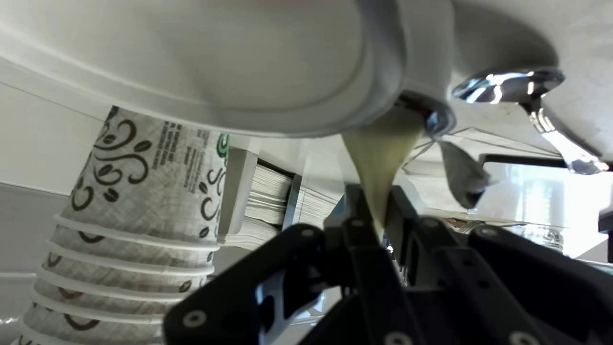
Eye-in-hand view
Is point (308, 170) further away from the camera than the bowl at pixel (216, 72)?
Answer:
yes
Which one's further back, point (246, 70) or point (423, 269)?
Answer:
From the camera's viewpoint, the farther of point (246, 70) and point (423, 269) is point (246, 70).
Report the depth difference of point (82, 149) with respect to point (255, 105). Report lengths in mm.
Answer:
The difference in camera distance, point (82, 149) minus point (255, 105), is 293 millimeters.
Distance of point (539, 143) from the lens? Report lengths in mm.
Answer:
Judging by eye, point (539, 143) is 240 millimeters from the camera.
